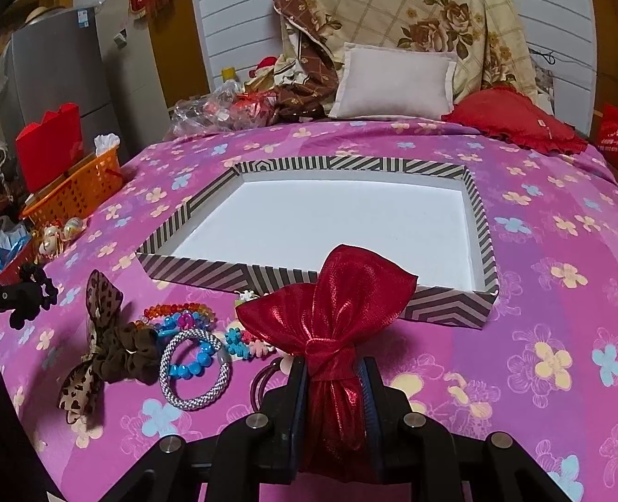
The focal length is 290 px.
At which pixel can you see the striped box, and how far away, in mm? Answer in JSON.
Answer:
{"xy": [196, 272], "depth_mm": 240}

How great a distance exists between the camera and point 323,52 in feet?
2.91

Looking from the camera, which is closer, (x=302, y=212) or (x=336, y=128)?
(x=302, y=212)

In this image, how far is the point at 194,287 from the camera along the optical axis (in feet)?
0.85

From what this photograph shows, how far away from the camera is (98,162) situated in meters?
0.56

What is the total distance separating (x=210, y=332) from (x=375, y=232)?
0.18 metres

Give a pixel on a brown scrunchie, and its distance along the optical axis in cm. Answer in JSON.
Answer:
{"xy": [132, 359], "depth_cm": 17.7}

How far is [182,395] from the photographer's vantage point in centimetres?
16.9

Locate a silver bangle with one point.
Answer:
(196, 374)

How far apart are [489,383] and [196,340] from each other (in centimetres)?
21.6

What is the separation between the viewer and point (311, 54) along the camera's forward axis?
2.924 feet

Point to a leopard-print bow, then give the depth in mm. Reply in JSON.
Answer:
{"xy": [92, 330], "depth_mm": 203}

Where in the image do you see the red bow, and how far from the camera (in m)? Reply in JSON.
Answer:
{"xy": [330, 307], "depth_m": 0.126}

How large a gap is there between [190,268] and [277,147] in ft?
1.21

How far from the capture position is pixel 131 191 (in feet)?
1.99

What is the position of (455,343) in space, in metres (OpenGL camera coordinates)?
(0.099, -0.060, -0.168)

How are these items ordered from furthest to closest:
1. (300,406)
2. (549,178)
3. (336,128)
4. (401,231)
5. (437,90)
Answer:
(437,90), (336,128), (549,178), (401,231), (300,406)

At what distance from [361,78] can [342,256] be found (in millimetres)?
976

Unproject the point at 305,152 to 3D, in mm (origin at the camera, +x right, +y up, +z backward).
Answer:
(-8, 186, -516)

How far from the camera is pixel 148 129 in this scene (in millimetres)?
1504

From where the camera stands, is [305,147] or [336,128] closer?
[305,147]

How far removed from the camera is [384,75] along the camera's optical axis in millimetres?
836
